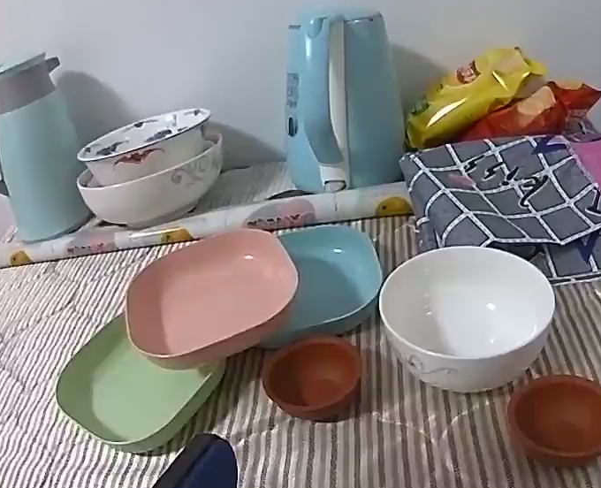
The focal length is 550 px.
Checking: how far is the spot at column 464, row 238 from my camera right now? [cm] Approximately 43.3 centimeters
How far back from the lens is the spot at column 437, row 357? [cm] Approximately 31.8 centimeters
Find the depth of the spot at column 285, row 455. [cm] Approximately 35.1 centimeters
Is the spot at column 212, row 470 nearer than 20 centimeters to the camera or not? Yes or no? Yes
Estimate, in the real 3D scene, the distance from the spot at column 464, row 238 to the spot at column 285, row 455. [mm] Approximately 225 millimeters
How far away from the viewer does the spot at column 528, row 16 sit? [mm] Approximately 633 millimeters
